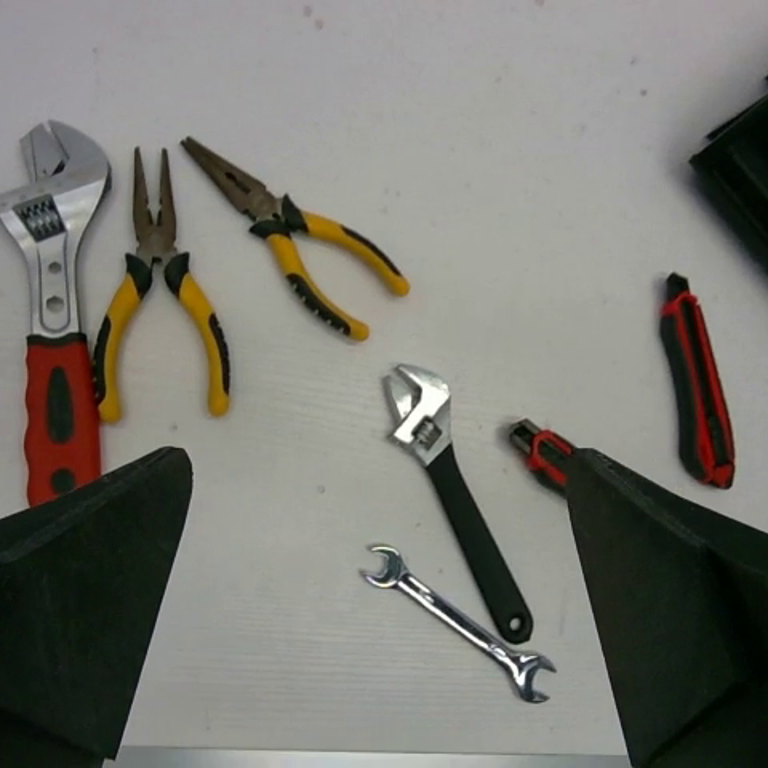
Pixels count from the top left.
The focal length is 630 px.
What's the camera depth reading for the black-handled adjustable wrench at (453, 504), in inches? 15.3
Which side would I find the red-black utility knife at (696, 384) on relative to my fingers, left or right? right
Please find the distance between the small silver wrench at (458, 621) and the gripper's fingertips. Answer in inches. 10.6
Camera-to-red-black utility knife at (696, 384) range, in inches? 17.5
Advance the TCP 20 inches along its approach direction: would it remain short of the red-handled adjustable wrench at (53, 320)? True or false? false
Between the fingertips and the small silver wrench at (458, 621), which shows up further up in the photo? the fingertips
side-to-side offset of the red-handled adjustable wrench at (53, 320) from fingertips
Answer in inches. 7.1 to the left
